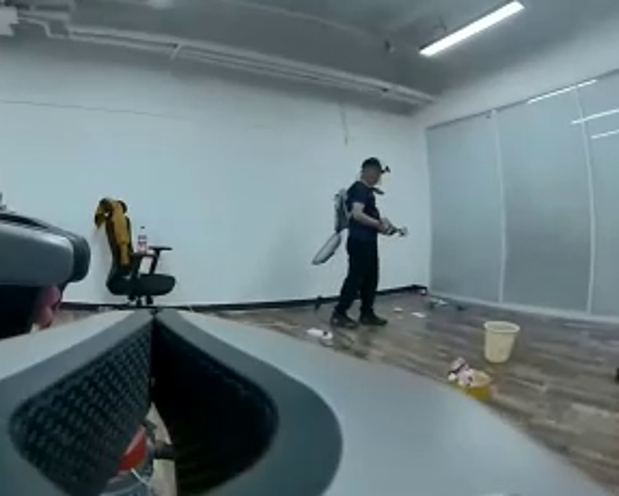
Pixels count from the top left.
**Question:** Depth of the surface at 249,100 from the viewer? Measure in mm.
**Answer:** 3979 mm

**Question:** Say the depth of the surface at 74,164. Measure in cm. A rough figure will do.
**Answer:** 282 cm

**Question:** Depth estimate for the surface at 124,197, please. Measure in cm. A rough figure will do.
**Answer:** 318 cm

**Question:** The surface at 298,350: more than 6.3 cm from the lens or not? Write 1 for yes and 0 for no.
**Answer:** 1

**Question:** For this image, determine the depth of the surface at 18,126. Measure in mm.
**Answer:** 2393 mm

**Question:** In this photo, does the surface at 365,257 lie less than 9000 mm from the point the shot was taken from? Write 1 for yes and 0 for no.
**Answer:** 1

